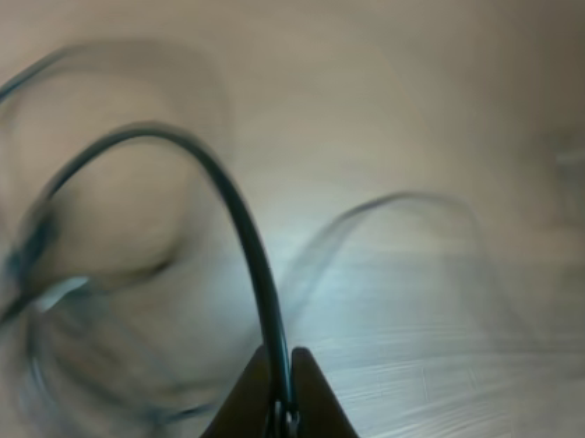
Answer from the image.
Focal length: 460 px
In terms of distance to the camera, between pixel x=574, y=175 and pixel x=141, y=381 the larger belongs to pixel x=574, y=175.
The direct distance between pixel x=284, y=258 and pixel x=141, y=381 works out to 110 millimetres.
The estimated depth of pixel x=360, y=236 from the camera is 338 millimetres.
